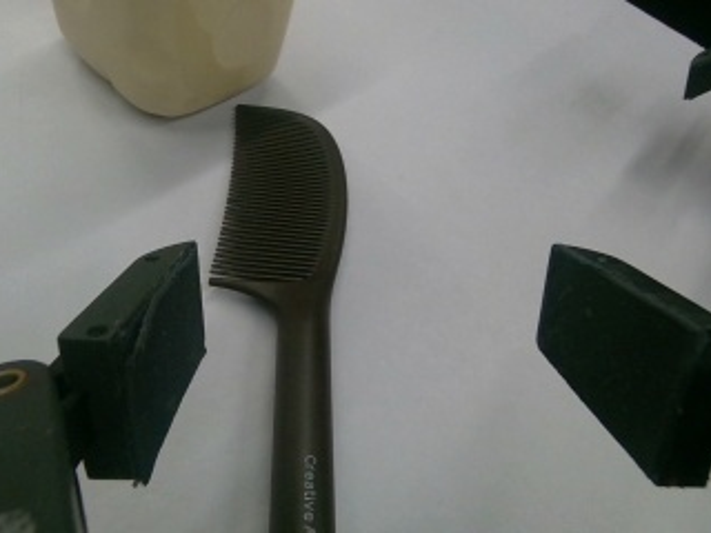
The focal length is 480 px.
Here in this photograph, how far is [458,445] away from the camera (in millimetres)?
177

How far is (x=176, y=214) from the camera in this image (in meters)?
0.191

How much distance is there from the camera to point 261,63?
222 mm

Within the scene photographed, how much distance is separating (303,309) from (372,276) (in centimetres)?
4.2

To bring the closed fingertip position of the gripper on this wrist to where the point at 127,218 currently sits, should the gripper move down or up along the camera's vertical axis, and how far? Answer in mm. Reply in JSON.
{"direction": "up", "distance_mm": 21}

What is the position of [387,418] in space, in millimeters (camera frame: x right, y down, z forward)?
(11, 55, 174)

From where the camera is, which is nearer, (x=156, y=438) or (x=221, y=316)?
(x=156, y=438)

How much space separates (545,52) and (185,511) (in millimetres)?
368

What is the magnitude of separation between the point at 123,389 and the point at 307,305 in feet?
0.365

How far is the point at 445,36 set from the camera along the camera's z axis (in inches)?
13.04

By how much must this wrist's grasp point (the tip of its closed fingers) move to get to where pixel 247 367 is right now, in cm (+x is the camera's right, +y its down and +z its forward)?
(-4.0, 3.3, 5.5)

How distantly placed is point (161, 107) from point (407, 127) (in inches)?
5.10

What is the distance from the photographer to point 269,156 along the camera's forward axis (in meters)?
0.217

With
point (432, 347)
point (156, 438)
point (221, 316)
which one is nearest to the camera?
point (156, 438)

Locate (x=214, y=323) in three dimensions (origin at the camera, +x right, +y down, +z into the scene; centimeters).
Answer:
(-5.1, 2.1, 17.2)

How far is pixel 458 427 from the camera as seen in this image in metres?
0.181

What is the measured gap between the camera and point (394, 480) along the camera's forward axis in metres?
0.163

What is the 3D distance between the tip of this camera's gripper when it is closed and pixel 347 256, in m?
0.095

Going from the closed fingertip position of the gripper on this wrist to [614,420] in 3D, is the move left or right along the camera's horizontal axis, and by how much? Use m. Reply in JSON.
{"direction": "right", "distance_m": 0.041}

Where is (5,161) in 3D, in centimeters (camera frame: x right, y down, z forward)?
(-13.7, -4.1, 17.9)

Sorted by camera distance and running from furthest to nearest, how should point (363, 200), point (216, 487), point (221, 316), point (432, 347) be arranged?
point (363, 200) > point (432, 347) > point (221, 316) > point (216, 487)

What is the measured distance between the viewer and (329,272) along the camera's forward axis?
19.0 cm

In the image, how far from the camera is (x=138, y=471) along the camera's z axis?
7.0cm

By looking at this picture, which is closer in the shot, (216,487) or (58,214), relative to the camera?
(216,487)

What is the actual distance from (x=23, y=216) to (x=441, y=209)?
17.9 centimetres

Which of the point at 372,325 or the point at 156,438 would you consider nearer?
the point at 156,438

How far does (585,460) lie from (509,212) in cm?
12.2
